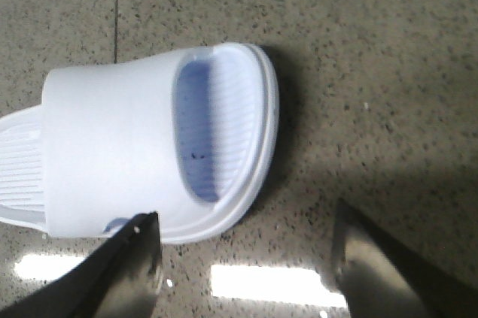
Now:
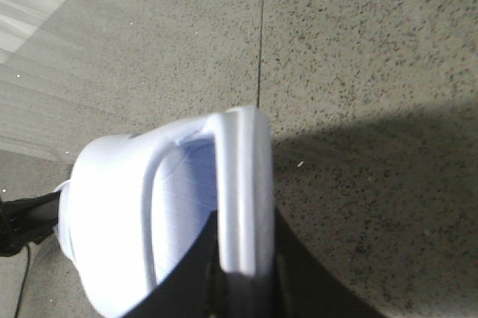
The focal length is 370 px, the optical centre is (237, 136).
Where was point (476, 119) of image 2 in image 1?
[338, 94]
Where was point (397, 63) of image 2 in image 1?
[264, 30]
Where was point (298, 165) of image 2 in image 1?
hidden
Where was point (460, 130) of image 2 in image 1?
[322, 105]
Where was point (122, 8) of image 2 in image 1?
out of view
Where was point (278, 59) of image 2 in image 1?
[137, 15]
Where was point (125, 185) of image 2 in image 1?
out of view
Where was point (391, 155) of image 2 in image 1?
hidden
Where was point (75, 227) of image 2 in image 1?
out of view
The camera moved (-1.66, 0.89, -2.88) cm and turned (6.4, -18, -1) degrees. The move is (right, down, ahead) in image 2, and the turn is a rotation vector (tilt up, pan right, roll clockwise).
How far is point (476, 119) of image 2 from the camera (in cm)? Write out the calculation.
Same point in image 1: (338, 94)
Lens distortion: small
Corrected for the turn = (338, 94) rotated by (-6.4, 18, 1) degrees = (479, 136)
Disparity in y = 136 - 119 = 17 px
Pixels from centre = 136 - 136 = 0 px
Depth = (focal length × move down - pixels from centre × move ahead) / disparity = (370 × 0.89 - 0 × (-2.88)) / 17 = (329.3 - 0) / 17 = 329.3 / 17 = 19.4 cm
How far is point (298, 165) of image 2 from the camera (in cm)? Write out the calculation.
Same point in image 1: hidden, so can't triangulate
Estimated depth ≈ 26.0 cm
